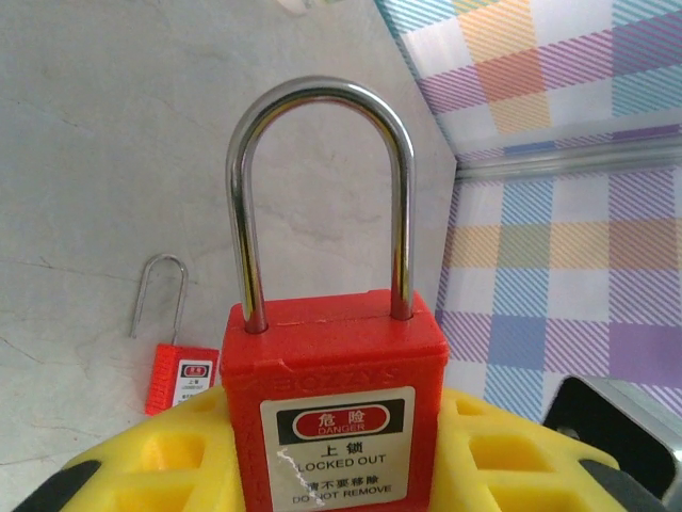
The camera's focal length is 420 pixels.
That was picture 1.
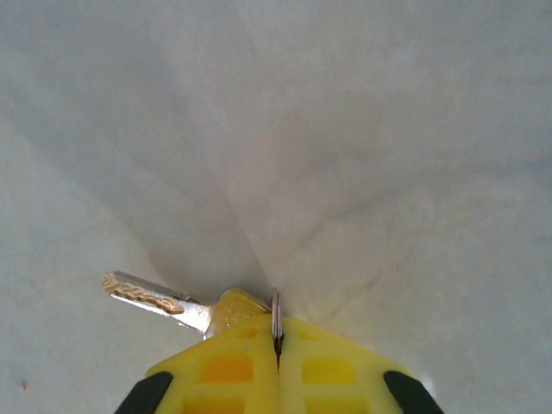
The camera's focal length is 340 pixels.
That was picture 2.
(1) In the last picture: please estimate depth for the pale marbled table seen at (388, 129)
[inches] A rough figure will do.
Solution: approximately 3 inches
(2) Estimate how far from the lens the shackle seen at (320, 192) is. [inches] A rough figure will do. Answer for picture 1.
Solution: approximately 17 inches
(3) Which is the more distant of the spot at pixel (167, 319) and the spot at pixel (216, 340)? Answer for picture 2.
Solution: the spot at pixel (167, 319)
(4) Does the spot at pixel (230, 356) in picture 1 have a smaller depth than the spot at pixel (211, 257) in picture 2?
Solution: yes
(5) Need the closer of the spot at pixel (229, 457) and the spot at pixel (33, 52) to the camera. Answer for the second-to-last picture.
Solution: the spot at pixel (229, 457)
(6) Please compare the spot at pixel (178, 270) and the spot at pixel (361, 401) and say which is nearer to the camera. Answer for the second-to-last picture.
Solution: the spot at pixel (361, 401)
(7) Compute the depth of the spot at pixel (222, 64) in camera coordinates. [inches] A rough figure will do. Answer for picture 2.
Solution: approximately 3 inches
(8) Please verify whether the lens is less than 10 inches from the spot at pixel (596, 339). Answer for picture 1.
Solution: no
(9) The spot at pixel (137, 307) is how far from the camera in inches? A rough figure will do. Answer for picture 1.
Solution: approximately 10 inches
